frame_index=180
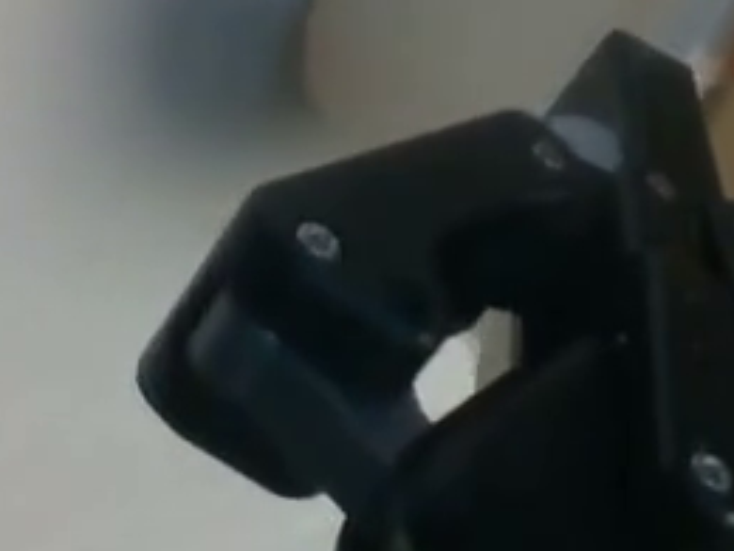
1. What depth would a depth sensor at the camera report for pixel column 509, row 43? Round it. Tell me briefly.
Its depth is about 40 centimetres.
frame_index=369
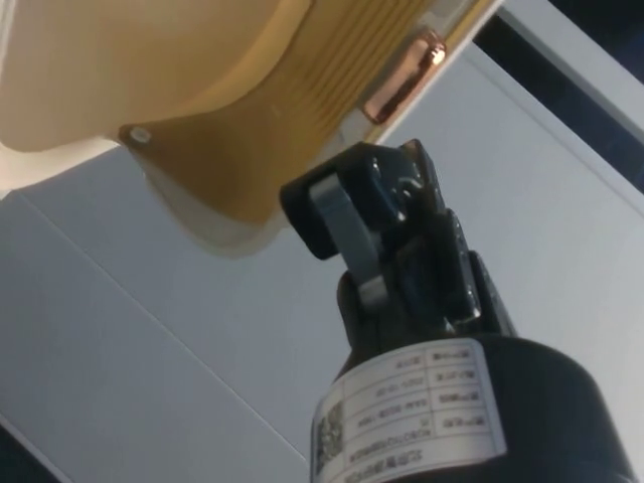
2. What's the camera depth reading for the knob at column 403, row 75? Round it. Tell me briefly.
Roughly 28 centimetres.
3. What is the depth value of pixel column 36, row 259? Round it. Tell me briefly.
134 centimetres.
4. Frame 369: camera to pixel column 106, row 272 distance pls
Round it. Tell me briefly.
133 centimetres from the camera.
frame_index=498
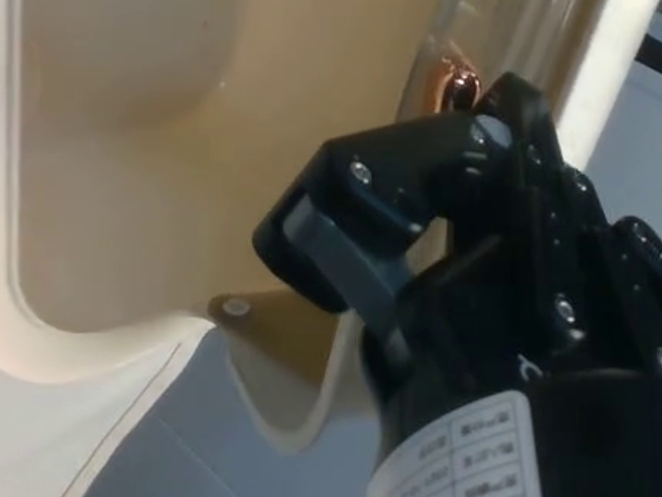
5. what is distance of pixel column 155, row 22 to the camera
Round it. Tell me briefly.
That's 50 centimetres.
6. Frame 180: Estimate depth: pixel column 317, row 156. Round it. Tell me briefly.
Roughly 53 centimetres.
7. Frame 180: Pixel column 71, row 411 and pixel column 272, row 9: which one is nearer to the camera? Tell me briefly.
Pixel column 272, row 9 is closer to the camera.
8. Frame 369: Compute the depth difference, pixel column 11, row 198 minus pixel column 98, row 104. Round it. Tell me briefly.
It's 97 centimetres deeper.
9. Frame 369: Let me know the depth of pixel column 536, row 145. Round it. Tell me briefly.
Maybe 125 centimetres.
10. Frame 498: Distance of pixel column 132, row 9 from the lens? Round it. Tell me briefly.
Maybe 49 centimetres.
